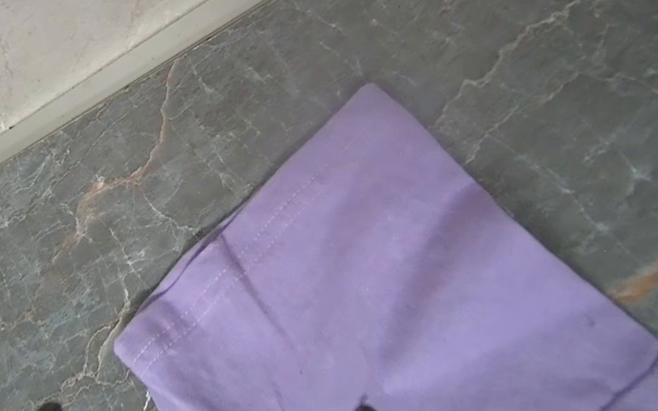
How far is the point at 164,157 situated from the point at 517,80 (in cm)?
16.2

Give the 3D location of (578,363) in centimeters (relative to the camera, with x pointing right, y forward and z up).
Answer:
(8.1, 19.3, -4.9)

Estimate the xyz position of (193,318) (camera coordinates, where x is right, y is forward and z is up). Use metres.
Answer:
(-0.066, 0.221, -0.051)

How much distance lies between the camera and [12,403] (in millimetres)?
236

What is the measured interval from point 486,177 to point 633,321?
61 mm

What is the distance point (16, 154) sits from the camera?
25.5 cm

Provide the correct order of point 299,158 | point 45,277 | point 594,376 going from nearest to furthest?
point 594,376 → point 299,158 → point 45,277

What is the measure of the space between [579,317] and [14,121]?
315 millimetres

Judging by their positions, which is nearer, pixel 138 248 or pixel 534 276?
pixel 534 276

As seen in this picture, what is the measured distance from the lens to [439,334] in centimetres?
20.2

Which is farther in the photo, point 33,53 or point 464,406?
point 33,53

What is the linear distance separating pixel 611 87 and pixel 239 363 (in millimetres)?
178

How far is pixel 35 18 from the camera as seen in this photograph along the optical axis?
0.692 feet

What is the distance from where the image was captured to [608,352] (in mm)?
192

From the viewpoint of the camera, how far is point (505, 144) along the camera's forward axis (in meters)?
0.20

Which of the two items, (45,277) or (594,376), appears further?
(45,277)

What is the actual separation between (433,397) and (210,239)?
11.0 centimetres

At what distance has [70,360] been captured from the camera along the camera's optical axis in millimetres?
231

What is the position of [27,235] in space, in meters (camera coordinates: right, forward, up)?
(-0.178, 0.247, -0.018)

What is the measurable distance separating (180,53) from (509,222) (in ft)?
0.57

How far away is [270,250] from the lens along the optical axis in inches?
8.59

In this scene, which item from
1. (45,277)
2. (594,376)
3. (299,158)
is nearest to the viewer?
(594,376)

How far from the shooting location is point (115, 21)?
0.24 meters
